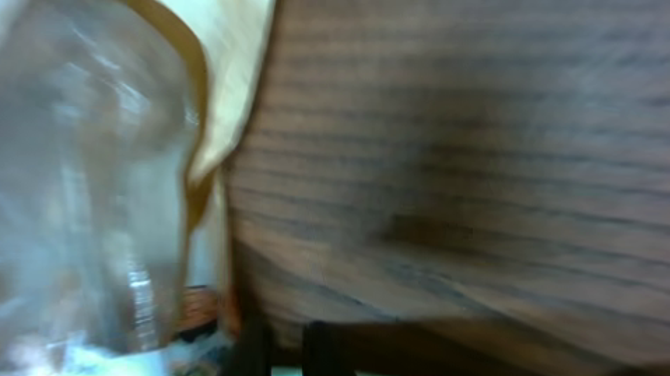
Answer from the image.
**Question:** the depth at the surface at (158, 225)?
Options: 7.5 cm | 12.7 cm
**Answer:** 12.7 cm

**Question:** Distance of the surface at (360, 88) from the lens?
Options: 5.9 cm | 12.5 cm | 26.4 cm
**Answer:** 12.5 cm

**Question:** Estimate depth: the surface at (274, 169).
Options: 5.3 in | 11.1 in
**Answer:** 5.3 in

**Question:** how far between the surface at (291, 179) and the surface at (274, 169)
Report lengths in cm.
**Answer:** 0.6 cm

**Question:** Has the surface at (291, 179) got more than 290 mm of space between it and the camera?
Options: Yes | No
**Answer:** No

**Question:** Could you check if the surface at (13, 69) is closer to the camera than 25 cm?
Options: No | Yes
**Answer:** Yes

